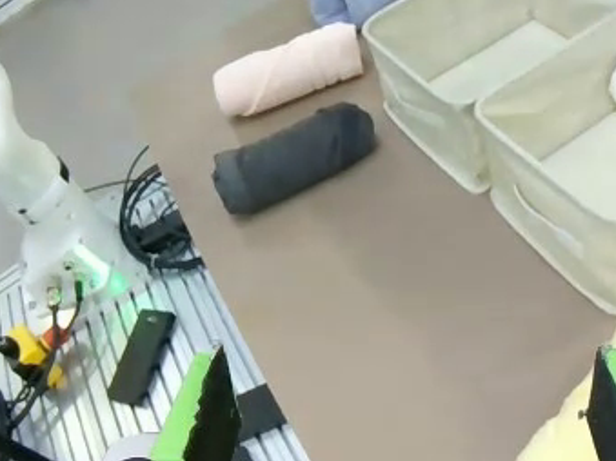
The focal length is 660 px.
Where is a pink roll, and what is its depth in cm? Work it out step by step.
Position in the image: (255, 84)
Edges: (279, 46), (298, 97)
Apparent span = √((298 − 279)² + (97 − 46)²) = 54 px
Actual span ≈ 7.8 cm
Distance from the camera = focal length × actual span ÷ apparent span = 660 × 7.8 ÷ 54 = 95.3 cm
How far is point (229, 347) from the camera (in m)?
0.870
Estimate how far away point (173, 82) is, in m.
1.076
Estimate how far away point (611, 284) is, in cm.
59.0
